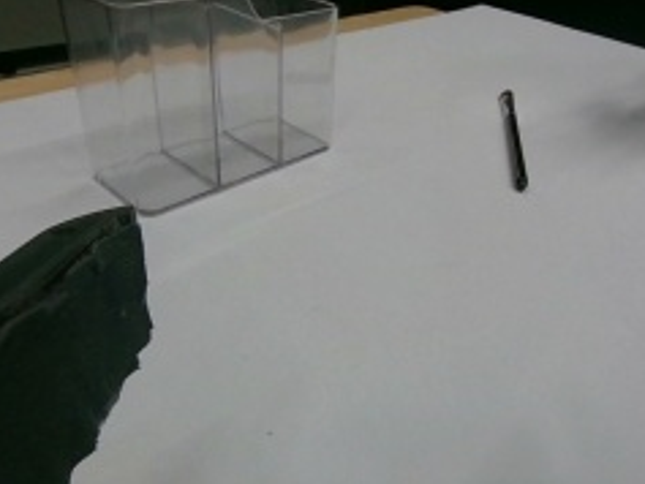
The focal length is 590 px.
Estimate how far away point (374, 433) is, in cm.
19.7
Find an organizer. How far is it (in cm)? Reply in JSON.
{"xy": [200, 44], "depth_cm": 26.9}
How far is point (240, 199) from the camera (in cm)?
31.2
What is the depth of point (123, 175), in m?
0.291
